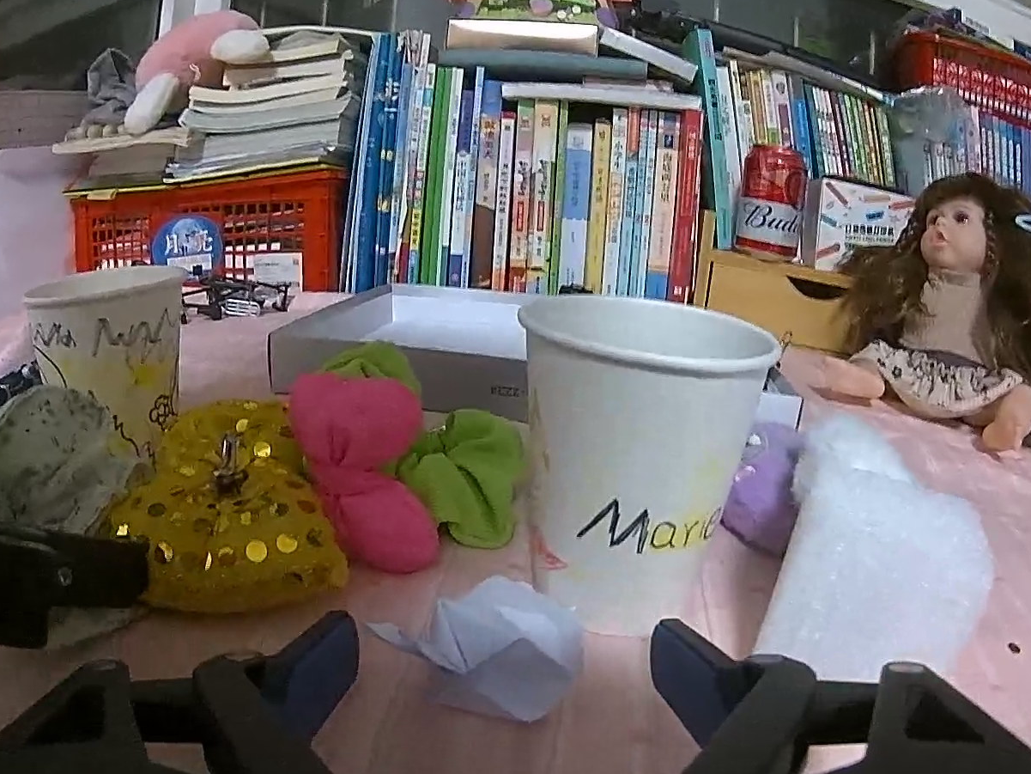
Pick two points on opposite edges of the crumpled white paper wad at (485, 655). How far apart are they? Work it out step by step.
Real size ≈ 3.4 cm
Opposite edges: (462, 594), (510, 720)
Size in the image = √((510 - 462)² + (720 - 594)²) = 135 px
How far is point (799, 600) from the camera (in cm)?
15.0
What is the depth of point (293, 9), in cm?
79.6
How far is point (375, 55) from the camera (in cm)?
55.2
